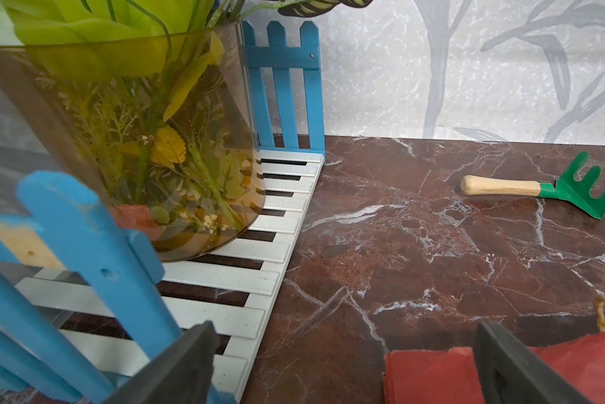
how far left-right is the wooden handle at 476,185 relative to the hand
15.3 cm to the right
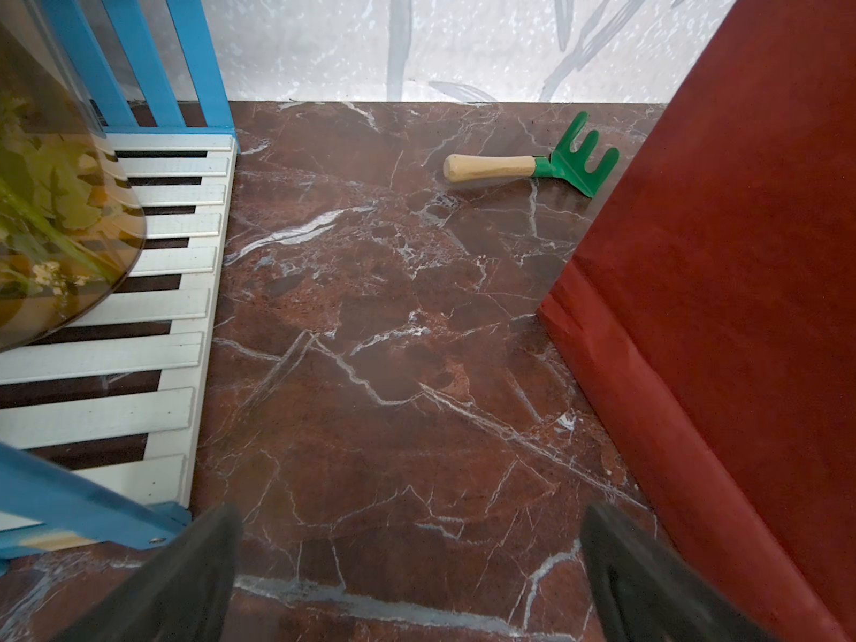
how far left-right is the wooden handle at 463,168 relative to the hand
4.7 cm to the right
